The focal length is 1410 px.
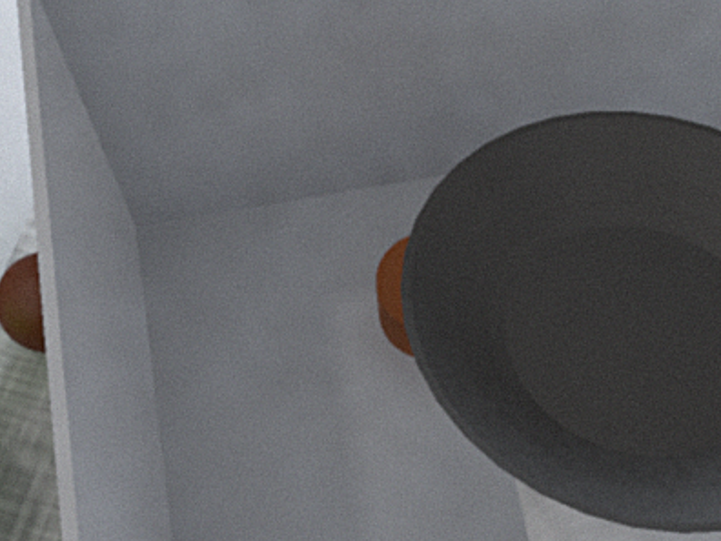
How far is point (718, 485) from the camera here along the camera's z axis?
40.6cm

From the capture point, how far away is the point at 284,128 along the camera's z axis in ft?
1.77

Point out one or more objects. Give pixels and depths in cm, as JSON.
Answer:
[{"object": "plate", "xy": [652, 321], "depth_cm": 44.9}]

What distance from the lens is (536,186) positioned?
46.7 centimetres

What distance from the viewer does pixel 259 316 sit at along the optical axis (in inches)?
22.34

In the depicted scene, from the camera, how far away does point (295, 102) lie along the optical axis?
1.726 feet

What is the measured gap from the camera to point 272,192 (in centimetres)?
58.1
